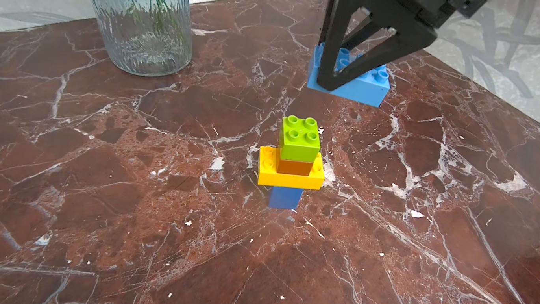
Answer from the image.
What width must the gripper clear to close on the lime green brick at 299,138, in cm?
~3.4 cm
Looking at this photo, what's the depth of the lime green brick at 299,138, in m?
~0.230 m
